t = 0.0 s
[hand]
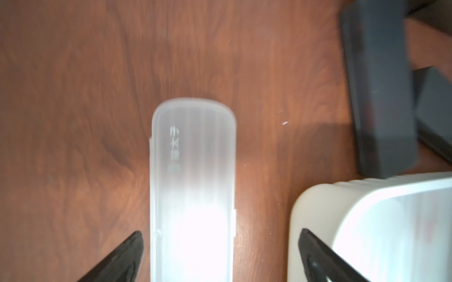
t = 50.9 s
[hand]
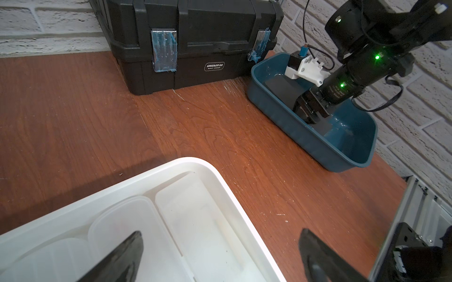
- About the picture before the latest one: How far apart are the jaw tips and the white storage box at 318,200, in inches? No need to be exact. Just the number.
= 4
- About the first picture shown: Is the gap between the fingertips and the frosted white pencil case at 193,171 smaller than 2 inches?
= no
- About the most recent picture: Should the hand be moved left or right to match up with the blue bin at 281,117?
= right
